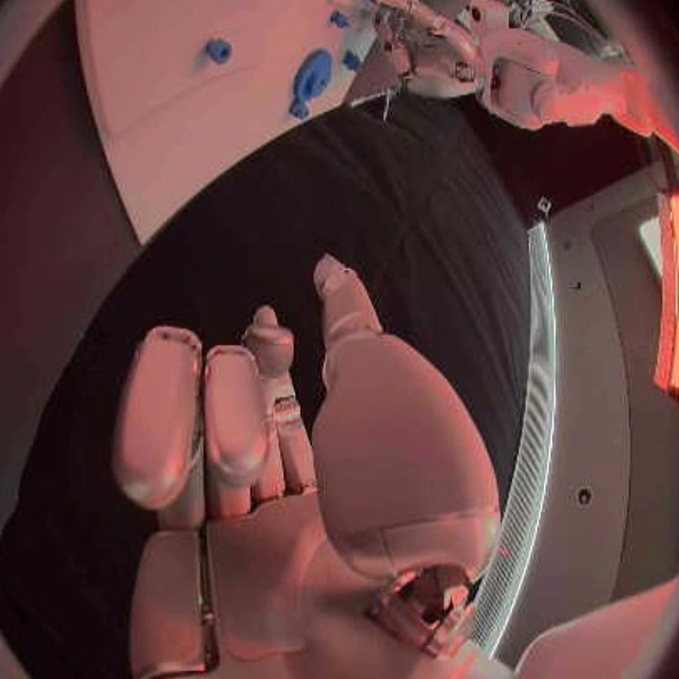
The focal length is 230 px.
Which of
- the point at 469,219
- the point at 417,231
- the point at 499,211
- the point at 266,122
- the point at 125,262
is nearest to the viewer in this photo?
the point at 125,262

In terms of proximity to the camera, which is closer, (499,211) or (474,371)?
(474,371)

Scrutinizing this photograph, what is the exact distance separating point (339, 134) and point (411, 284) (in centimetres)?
61.3

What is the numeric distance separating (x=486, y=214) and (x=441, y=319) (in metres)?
1.220

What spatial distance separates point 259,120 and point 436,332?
87.8 centimetres

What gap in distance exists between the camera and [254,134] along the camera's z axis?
0.717ft

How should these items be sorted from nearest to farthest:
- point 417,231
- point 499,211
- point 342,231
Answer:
point 342,231 → point 417,231 → point 499,211

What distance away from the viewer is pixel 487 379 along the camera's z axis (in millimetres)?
1070

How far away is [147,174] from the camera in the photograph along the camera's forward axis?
0.122 metres

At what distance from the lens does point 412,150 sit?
3.758ft

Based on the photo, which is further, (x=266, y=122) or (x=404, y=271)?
(x=404, y=271)

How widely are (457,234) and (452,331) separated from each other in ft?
1.749

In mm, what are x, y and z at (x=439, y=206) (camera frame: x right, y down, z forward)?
(572, -610, 1136)

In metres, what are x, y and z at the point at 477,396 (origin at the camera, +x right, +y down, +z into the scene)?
(0.701, 0.215, 0.997)

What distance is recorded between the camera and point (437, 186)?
3.912 feet

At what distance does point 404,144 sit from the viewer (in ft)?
3.659

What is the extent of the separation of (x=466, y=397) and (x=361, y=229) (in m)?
0.754

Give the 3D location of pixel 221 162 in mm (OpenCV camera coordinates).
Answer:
(-129, -164, 204)

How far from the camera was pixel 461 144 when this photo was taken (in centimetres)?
169.9

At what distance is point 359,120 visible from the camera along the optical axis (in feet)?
3.120

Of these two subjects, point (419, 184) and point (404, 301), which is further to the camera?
point (419, 184)

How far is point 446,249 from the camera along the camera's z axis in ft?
3.509

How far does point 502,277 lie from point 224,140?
1843 millimetres
